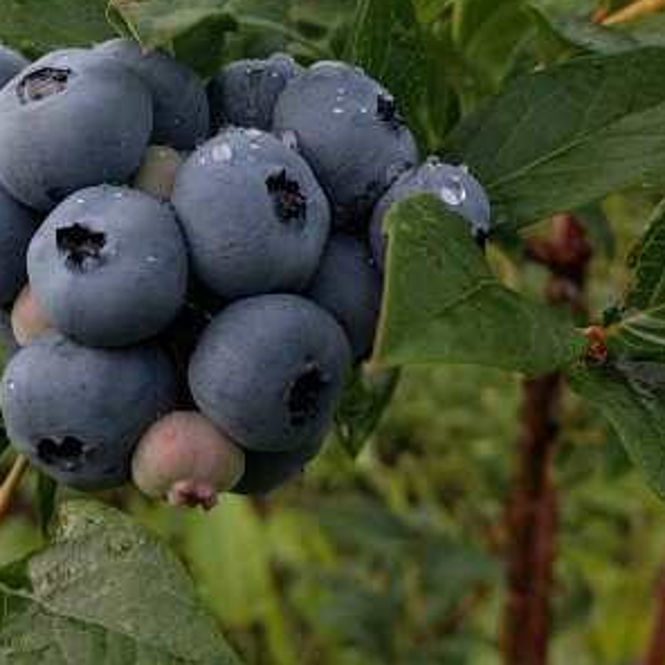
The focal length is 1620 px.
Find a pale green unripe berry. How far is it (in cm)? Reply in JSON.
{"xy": [187, 461], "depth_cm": 14.9}
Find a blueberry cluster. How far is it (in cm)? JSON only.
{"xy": [153, 250], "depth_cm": 14.4}
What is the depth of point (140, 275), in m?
0.143
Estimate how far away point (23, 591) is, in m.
0.148
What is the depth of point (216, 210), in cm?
14.4
